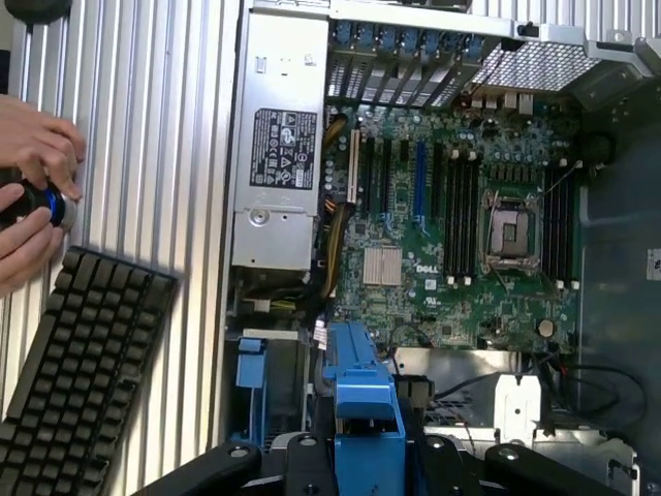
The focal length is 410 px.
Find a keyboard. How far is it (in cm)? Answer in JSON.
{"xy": [77, 373], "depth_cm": 43.7}
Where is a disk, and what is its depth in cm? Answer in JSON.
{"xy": [360, 397], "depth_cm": 11.0}
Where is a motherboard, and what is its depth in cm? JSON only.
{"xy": [465, 226], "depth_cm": 48.8}
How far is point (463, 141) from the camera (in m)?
0.493
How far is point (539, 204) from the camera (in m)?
0.498
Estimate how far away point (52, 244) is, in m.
0.444
